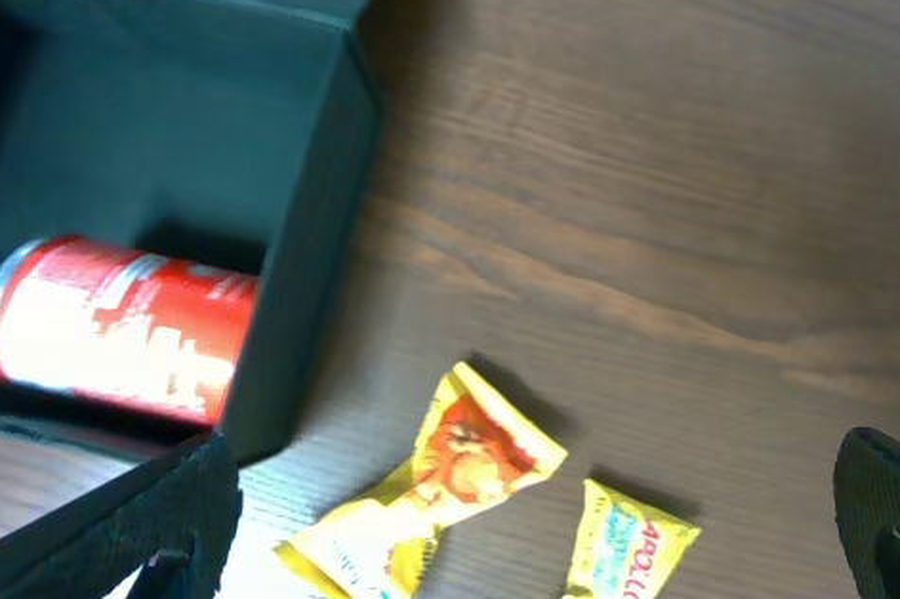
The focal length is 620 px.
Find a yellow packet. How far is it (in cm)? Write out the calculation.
Pixel: (632, 542)
Opposite edges: (577, 538), (682, 556)
Span in the image = sqrt((682 - 577)^2 + (556 - 538)^2) = 107 px
True span: about 4.7 cm
Distance from the camera = focal length * true span / span in the image = 620 * 4.7 / 107 = 27.2 cm
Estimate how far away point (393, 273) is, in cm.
31.6
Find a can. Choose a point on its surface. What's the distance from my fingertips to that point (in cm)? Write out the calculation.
Where the fingertips would meet: pixel (524, 479), depth: about 9.5 cm
Can: pixel (109, 325), depth: about 23.4 cm
Ahead = object depth - fingertip depth = 23.4 - 9.5 = 13.9 cm
Right of the fingertips: about -15.9 cm
Down from the fingertips: about -0.7 cm
Distance = sqrt(ahead^2 + right^2 + down^2) = sqrt(13.9^2 + (-15.9)^2 + (-0.7)^2) = 21.1 cm
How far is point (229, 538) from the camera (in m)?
0.094
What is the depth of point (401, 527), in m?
0.255
